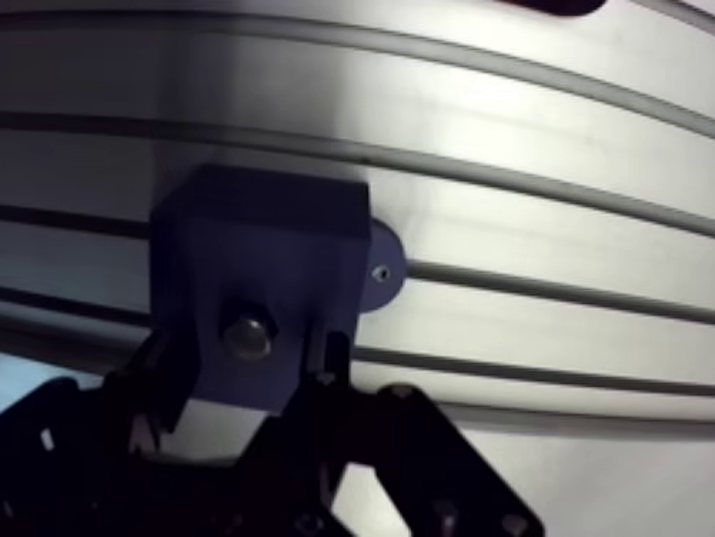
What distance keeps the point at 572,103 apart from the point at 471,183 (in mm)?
59

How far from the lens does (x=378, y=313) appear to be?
0.263m

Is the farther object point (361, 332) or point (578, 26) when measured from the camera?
point (361, 332)

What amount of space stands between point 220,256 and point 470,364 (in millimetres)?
162

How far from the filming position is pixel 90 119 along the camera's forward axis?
9.03 inches

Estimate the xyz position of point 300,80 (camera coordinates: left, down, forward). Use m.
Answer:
(0.024, -0.079, 0.220)

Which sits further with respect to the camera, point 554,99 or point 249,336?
point 554,99

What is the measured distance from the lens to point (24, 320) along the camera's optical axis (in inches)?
10.65

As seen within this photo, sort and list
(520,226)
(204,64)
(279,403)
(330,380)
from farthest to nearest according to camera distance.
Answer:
(520,226) → (204,64) → (279,403) → (330,380)

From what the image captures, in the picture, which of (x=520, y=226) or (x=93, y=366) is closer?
(x=520, y=226)

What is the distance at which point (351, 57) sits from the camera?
216mm

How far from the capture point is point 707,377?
0.920 feet

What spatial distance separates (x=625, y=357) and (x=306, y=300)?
19.5 centimetres

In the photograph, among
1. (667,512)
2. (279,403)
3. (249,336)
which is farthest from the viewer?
(667,512)

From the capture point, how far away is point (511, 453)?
0.945 feet

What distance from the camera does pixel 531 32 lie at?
0.209 meters

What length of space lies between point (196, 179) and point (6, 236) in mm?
132

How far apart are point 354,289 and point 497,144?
103 mm

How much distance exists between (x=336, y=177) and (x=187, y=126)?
7.1 cm

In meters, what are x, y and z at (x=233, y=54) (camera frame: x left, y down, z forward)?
(0.052, -0.090, 0.215)

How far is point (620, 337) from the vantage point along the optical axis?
269mm

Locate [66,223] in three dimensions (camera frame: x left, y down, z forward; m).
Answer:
(0.147, -0.024, 0.249)

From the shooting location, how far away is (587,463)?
0.960 ft
